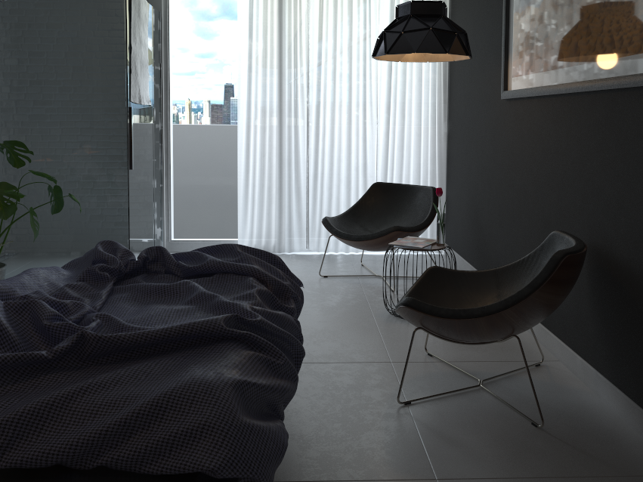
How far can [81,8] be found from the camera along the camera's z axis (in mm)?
4451

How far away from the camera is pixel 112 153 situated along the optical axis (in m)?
4.64

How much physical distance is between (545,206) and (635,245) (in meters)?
0.95

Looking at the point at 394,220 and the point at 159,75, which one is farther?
the point at 159,75

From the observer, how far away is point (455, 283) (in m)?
3.35

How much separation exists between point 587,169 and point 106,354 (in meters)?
2.22

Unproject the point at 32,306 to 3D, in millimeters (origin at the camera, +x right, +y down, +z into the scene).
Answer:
(-914, 204, 2149)

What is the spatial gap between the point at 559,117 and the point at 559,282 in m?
1.09

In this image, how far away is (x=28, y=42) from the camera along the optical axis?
14.7 feet

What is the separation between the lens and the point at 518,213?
13.1 ft

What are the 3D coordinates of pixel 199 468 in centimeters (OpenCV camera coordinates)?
(-29, 53, 162)

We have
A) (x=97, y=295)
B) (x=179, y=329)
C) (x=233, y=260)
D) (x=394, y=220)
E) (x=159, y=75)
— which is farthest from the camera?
(x=159, y=75)

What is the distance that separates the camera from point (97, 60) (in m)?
4.52

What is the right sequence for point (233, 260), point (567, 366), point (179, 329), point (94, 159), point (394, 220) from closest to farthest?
point (179, 329) < point (233, 260) < point (567, 366) < point (94, 159) < point (394, 220)

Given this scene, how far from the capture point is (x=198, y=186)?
595 cm

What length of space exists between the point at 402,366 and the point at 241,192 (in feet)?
9.69

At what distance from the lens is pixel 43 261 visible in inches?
187

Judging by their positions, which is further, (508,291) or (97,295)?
(508,291)

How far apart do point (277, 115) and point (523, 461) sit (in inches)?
156

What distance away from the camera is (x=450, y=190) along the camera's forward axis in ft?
18.9

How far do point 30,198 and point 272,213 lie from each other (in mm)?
2015

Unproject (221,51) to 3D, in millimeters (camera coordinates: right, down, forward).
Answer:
(-885, -1662, 5747)

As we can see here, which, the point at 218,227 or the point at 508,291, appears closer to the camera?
the point at 508,291
